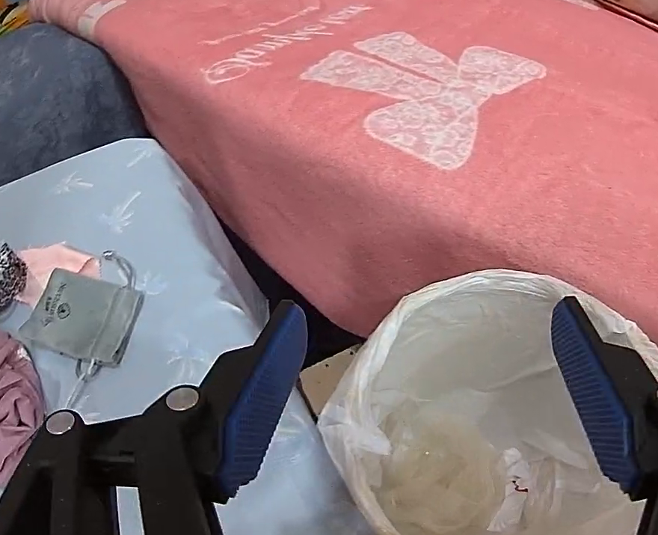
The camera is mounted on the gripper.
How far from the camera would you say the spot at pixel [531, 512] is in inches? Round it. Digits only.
15
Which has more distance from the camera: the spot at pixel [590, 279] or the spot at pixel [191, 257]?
spot at pixel [191, 257]
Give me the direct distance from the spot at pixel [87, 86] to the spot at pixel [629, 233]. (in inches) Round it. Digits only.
31
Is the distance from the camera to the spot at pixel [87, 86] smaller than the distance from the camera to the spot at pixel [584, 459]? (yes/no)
No
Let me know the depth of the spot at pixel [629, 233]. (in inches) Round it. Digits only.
13
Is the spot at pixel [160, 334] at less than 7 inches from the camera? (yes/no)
No
